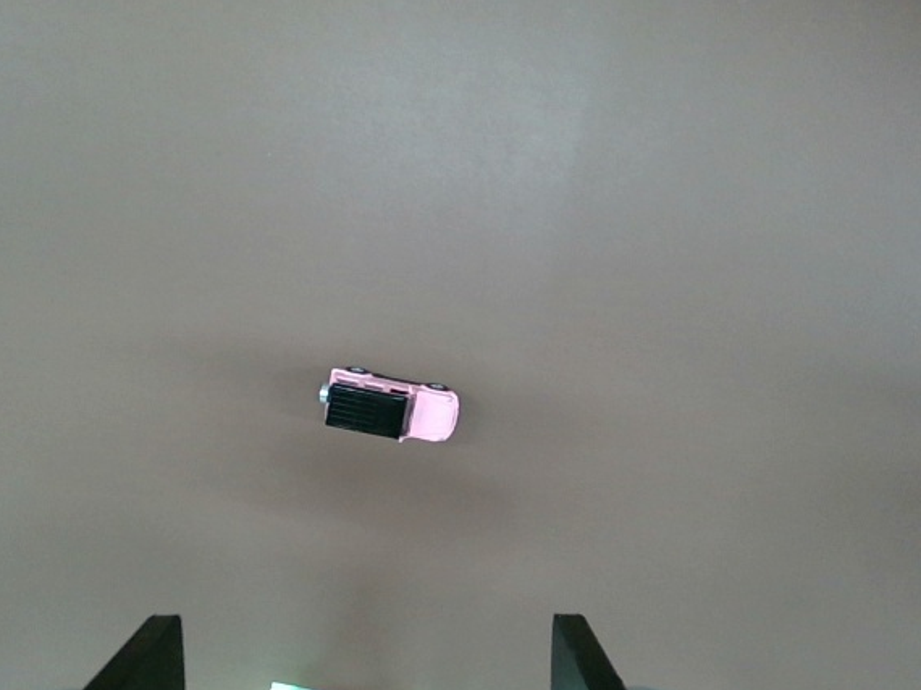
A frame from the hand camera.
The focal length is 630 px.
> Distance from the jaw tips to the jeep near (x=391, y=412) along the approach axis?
0.413 metres.
